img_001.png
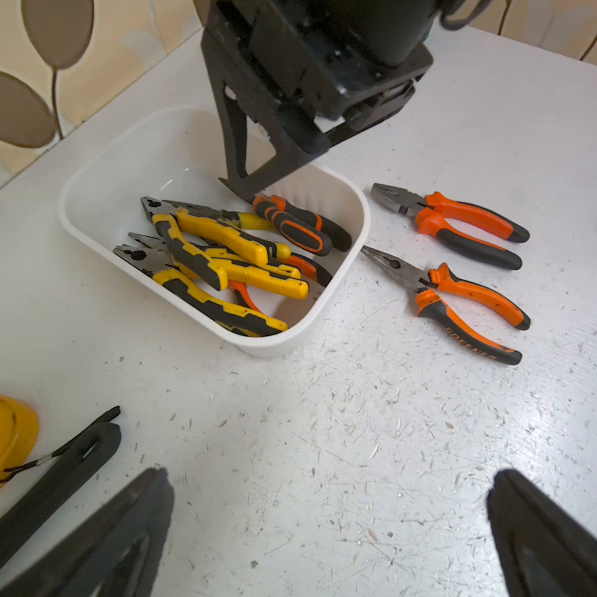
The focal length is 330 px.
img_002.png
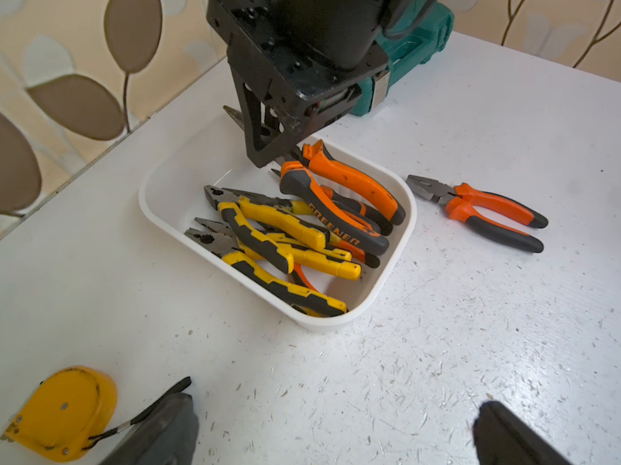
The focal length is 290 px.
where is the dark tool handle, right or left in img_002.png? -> Right
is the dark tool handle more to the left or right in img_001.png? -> Right
